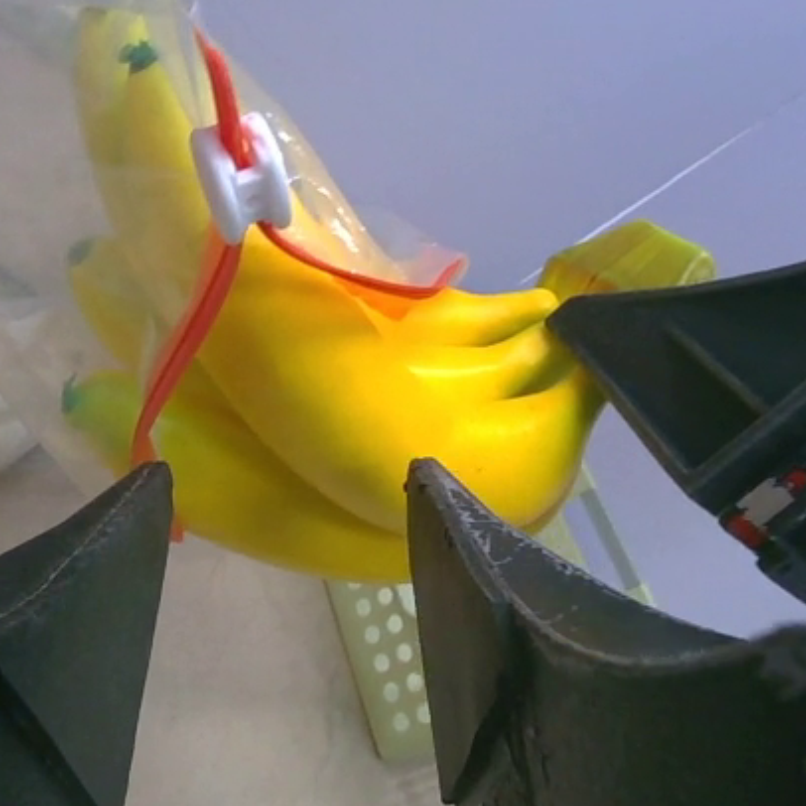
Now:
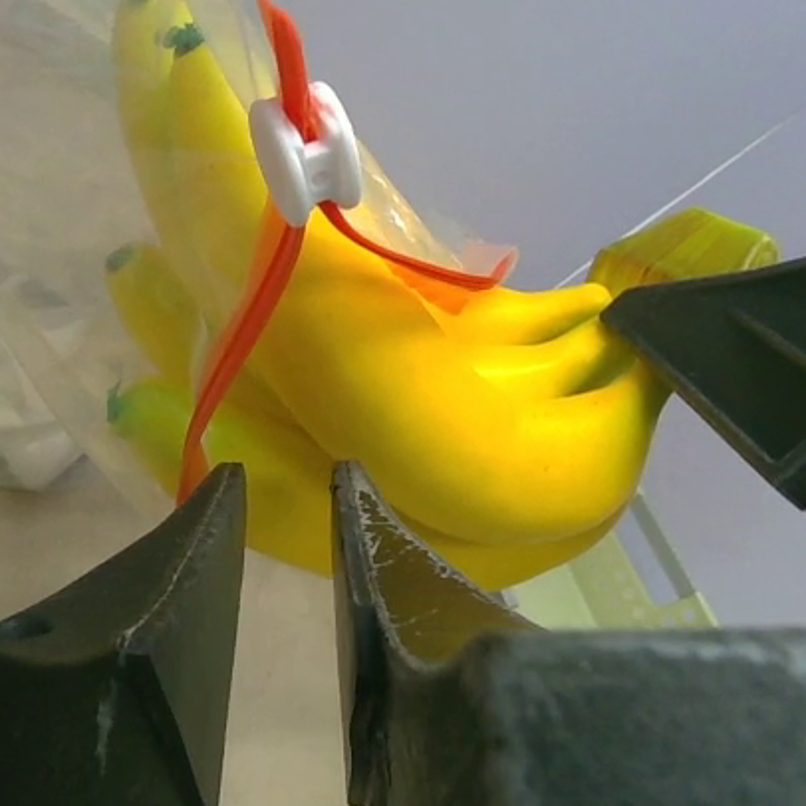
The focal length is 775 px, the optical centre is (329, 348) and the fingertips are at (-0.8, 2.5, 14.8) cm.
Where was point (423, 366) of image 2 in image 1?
[360, 370]
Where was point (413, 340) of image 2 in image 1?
[352, 346]
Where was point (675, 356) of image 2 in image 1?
[610, 365]
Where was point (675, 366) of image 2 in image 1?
[610, 374]
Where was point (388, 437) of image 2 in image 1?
[325, 436]
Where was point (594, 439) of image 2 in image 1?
[528, 442]
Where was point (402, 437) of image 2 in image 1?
[339, 436]
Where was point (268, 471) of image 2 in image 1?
[215, 465]
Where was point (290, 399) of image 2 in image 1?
[235, 397]
